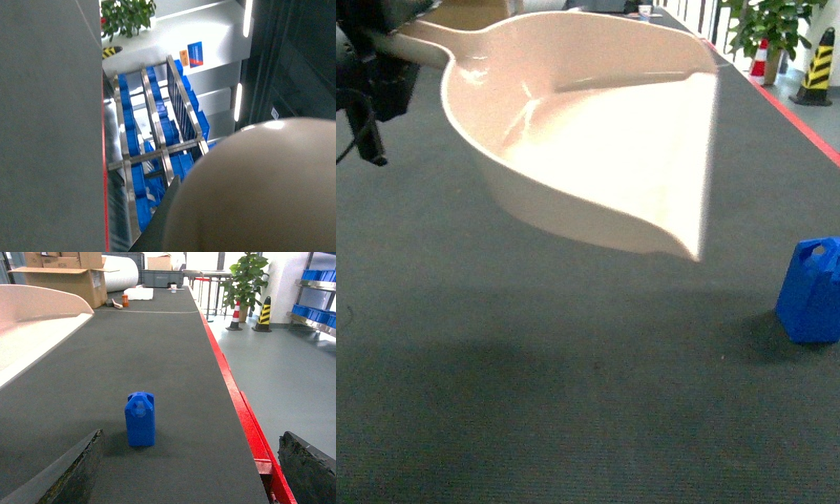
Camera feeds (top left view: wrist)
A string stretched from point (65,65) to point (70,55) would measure 3.2 inches.
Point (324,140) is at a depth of 2.8 inches.
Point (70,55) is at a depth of 28.2 inches.
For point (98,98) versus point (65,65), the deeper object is point (98,98).
